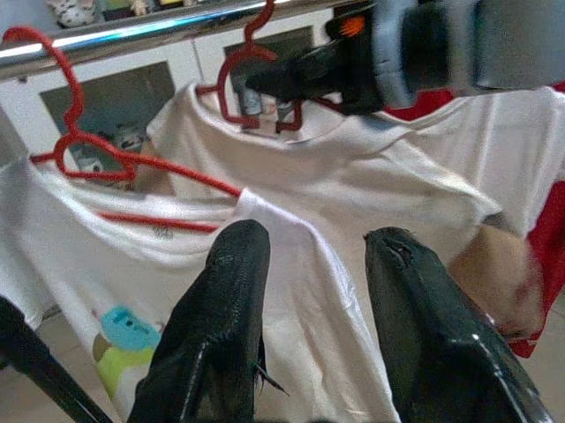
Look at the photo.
Depth check: is the surface at <171, 22> in front of the surface at <411, 241> from the camera's point of view?
Answer:
No.
Say which is nearer to the lens: the surface at <111, 357> or the surface at <395, 14>.
Answer:
Pretty sure it's the surface at <395, 14>.
depth of the surface at <171, 37>
(Unit: centimetres)
Answer:
It's 25.6 cm away.
How far does the camera sit from the surface at <418, 305>? (Unit: centimetres)
Answer:
The depth is 6.6 cm.
Now find how far the surface at <395, 14> is from the surface at <171, 37>. (Unit: centimetres)
Answer:
Close to 15.5 cm.
From this vantage point, how far off is the surface at <175, 329>? (Unit: centimetres)
Answer:
Looks like 6.4 cm.
Distance between the surface at <111, 357> and the surface at <175, 329> please
(Unit: centimetres)
Answer:
Straight line: 45.8 cm.
